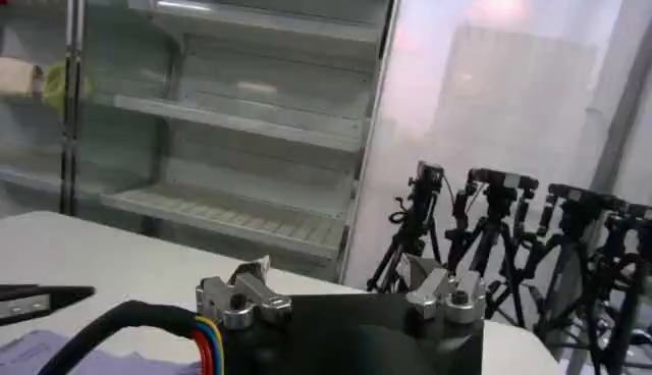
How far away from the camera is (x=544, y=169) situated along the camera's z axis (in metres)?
0.965

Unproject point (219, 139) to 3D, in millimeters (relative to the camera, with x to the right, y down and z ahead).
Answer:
(-375, -186, 1143)

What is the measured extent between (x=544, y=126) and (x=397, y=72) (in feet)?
1.448

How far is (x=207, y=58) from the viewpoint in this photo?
1115mm

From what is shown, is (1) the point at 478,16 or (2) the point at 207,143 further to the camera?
(2) the point at 207,143

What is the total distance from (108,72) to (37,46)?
236mm

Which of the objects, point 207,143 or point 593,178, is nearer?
point 593,178

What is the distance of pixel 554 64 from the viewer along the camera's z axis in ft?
3.001

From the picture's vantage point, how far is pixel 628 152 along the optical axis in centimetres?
91.5

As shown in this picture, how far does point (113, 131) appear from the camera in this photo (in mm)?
1065

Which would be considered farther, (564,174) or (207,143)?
(207,143)

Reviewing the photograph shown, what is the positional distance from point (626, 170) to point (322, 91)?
0.894m

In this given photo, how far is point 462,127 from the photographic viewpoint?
97.0 centimetres

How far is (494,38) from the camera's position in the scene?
36.34 inches

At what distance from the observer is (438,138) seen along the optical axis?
3.220 feet

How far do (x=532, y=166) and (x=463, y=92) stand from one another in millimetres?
295

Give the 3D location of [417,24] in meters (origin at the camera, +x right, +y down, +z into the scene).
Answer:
(0.243, -0.471, 0.935)

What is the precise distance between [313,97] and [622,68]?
0.859 meters

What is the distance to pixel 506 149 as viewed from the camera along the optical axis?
96.8 centimetres

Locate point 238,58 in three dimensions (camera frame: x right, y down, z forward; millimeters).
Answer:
(-300, -444, 1103)

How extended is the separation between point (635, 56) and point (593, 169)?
306mm
